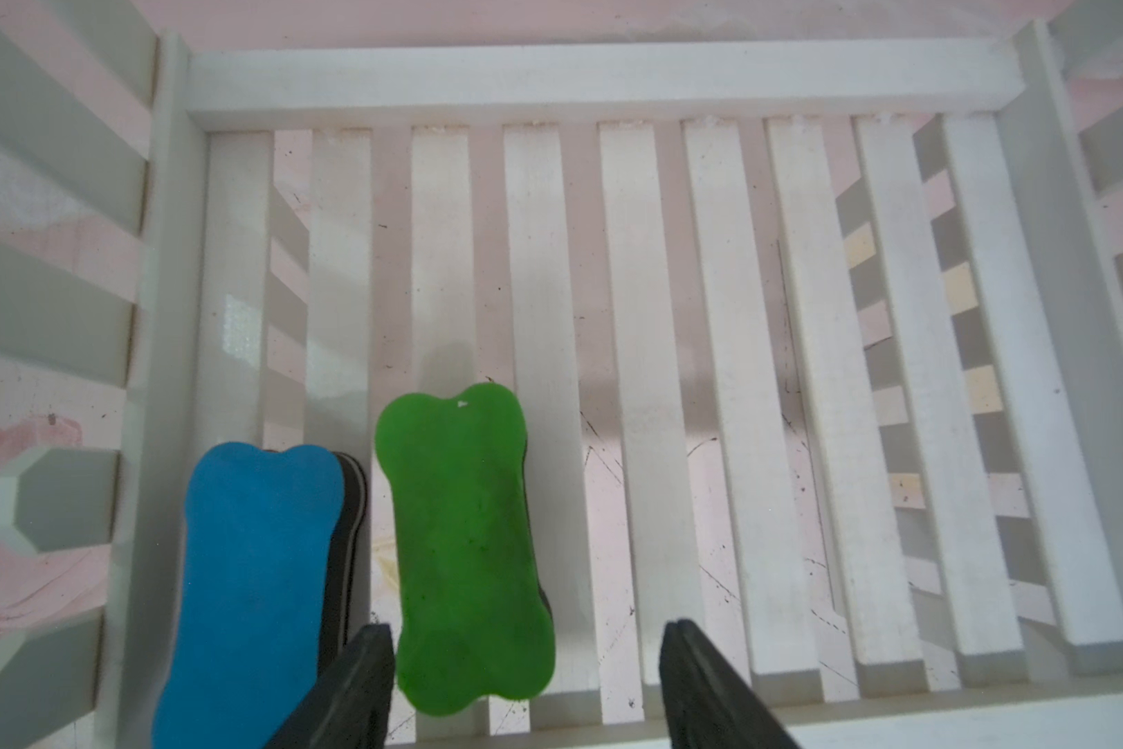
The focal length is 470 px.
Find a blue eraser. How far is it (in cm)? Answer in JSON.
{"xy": [252, 606], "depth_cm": 11.0}
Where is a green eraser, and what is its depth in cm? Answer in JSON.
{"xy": [462, 549], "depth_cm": 11.2}
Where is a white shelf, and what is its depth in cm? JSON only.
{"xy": [720, 412], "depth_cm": 14.2}
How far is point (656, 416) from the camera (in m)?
0.140
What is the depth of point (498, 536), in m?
0.114
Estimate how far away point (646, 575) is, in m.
0.132
